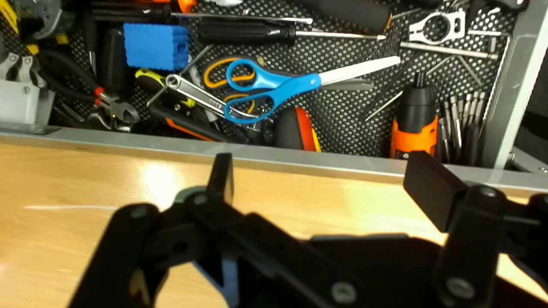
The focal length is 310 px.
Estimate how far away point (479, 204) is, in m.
0.10
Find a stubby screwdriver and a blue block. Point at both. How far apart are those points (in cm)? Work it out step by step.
Stubby screwdriver: pixel (217, 31), depth ~ 37.1 cm
Blue block: pixel (156, 42), depth ~ 36.3 cm
Difference in the image plane ~ 7.0 cm
Depth difference = 37.1 - 36.3 = 0.8 cm
Distance = sqrt(difference in the image plane**2 + depth difference**2) = sqrt(7.0**2 + 0.8**2) = 7.0 cm
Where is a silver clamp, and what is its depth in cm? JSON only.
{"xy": [455, 18], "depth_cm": 33.8}
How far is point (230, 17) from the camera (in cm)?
37.3
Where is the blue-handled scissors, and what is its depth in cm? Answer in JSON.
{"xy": [288, 86], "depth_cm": 38.6}
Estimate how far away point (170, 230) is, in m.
0.10
